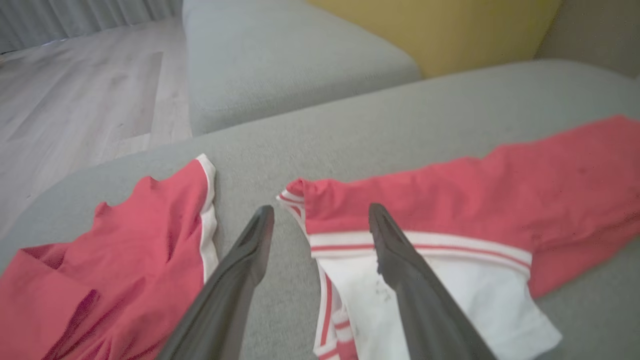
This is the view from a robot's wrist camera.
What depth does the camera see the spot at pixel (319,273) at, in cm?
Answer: Maybe 18.3 cm.
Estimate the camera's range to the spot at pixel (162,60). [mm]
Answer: Roughly 1693 mm from the viewpoint.
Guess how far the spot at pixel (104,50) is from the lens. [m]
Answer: 1.974 m.
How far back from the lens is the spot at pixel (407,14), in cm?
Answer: The camera is 64.0 cm from the spot at pixel (407,14).
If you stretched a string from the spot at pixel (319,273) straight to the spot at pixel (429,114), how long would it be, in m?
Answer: About 0.270 m.
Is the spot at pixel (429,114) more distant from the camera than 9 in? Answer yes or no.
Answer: yes
